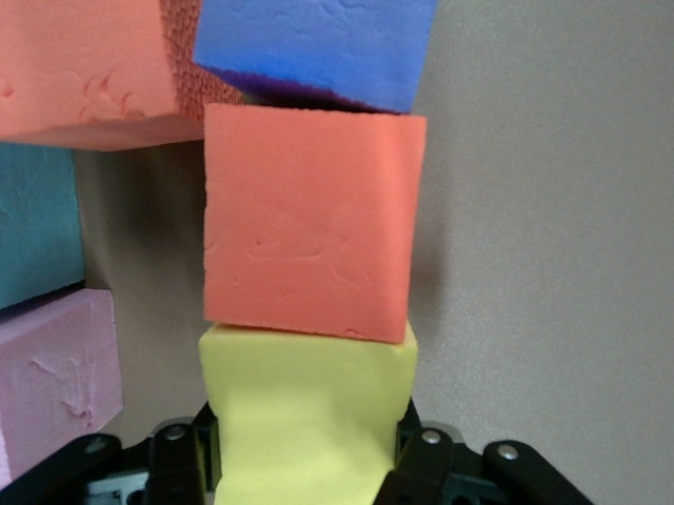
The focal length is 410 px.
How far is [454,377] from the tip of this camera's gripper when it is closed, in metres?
0.062

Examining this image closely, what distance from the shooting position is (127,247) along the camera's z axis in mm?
181

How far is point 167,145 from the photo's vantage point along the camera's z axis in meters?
0.170

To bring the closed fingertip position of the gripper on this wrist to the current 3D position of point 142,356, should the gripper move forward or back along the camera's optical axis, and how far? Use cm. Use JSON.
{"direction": "forward", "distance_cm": 2.6}

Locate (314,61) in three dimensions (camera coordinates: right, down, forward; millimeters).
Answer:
(-6, -48, 100)

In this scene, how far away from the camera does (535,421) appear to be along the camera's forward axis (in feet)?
0.580

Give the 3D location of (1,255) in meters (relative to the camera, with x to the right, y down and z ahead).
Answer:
(-0.118, -0.001, 0.141)

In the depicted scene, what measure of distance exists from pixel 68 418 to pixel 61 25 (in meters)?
0.140

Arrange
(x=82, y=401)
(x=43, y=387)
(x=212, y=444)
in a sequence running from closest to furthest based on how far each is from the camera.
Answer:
(x=212, y=444)
(x=43, y=387)
(x=82, y=401)

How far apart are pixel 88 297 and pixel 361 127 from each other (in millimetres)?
145

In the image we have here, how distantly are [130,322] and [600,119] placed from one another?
0.703 ft

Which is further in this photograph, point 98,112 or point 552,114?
point 552,114

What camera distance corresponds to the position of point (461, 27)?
0.150 meters

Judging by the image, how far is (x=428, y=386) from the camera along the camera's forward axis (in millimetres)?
179

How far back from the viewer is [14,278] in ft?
0.481

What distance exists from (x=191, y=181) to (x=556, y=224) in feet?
0.493

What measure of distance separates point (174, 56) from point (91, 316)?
11.9 centimetres

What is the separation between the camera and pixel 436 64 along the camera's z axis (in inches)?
6.05

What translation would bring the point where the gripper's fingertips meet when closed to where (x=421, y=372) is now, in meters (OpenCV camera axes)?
(0.046, -0.012, 0.014)

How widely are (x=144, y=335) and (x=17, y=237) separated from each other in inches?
2.57

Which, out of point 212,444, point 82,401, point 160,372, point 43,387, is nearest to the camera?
point 212,444

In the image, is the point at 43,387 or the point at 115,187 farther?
the point at 115,187

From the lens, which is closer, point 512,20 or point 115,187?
point 512,20

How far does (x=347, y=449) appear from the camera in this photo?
12.0 centimetres

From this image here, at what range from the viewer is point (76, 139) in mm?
134

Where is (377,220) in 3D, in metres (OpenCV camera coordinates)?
(0.009, -0.009, 0.102)

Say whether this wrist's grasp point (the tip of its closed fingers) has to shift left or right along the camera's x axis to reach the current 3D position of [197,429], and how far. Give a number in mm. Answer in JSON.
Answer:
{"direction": "left", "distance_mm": 32}
